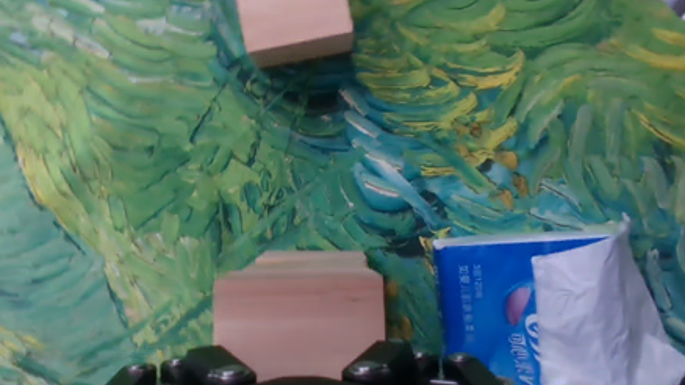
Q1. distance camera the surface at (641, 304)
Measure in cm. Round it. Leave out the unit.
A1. 43

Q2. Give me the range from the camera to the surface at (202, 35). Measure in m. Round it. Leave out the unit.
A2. 0.44

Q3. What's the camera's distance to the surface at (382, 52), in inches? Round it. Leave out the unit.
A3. 17

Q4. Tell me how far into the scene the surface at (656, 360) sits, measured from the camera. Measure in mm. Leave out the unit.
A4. 416

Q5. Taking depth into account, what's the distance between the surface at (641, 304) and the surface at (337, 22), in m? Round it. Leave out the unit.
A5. 0.24

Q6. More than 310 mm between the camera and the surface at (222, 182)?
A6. yes

